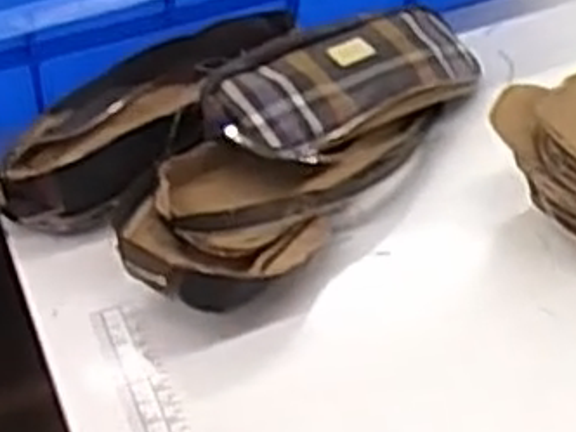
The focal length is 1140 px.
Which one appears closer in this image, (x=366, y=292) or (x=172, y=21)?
(x=366, y=292)

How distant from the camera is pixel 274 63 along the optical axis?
593 mm

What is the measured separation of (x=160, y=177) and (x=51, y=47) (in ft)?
0.45

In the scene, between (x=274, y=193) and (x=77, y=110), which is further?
(x=77, y=110)

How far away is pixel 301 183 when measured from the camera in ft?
1.82

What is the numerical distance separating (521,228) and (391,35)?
0.14 m

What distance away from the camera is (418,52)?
2.061 ft

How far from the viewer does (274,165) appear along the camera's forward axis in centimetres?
56.1

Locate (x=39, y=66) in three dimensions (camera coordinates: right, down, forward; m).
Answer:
(-0.137, -0.082, 0.635)

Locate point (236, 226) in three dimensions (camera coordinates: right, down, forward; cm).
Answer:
(-2.4, 0.5, 53.2)

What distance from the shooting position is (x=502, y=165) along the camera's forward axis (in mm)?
603

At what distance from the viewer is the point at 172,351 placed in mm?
514

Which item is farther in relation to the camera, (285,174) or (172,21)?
(172,21)

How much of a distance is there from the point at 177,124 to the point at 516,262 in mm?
182

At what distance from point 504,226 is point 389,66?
113 mm

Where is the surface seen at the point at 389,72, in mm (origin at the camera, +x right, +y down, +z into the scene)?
(54, -77, 608)

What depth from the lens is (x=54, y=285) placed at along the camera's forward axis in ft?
1.81

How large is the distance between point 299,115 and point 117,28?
0.440ft

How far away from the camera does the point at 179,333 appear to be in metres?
0.52

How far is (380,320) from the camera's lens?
20.71 inches

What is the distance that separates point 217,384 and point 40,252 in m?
0.13
